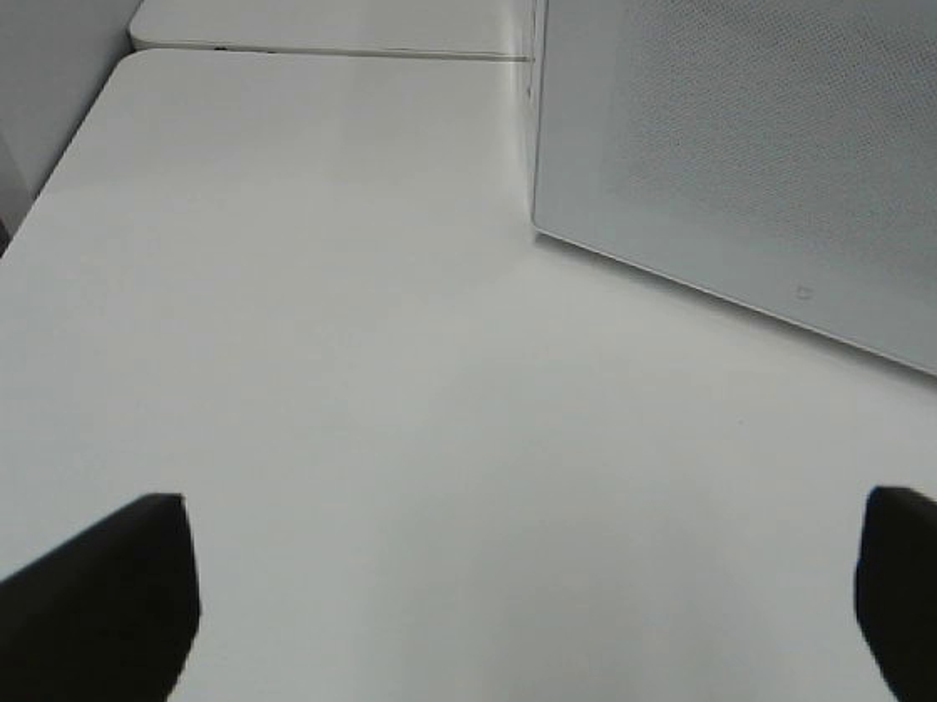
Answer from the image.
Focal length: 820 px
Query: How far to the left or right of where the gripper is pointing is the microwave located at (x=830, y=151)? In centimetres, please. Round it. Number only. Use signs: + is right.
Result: 14
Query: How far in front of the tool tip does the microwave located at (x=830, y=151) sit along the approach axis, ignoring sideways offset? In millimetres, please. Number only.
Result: 275
